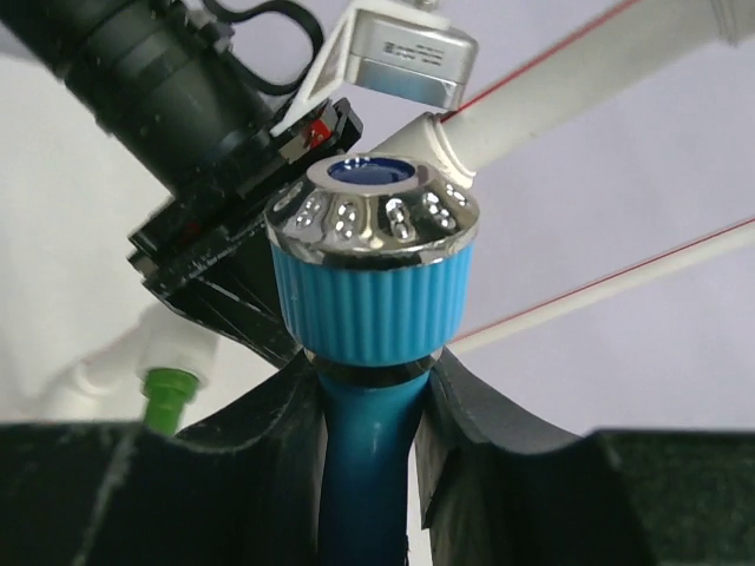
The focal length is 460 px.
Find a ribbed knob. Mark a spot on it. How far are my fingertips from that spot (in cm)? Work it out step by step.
Where the fingertips would meet: pixel (374, 343), depth ~ 14.9 cm
Ribbed knob: pixel (373, 232), depth ~ 7.9 cm
Ahead = object depth - fingertip depth = 7.9 - 14.9 = -7.0 cm
Right of the fingertips ~ 0.0 cm
Down from the fingertips ~ -2.7 cm
Total distance = sqrt(ahead**2 + right**2 + down**2) = sqrt((-7.0)**2 + 0.0**2 + (-2.7)**2) = 7.5 cm
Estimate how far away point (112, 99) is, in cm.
17.1
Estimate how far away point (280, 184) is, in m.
0.192
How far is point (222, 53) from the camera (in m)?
0.186
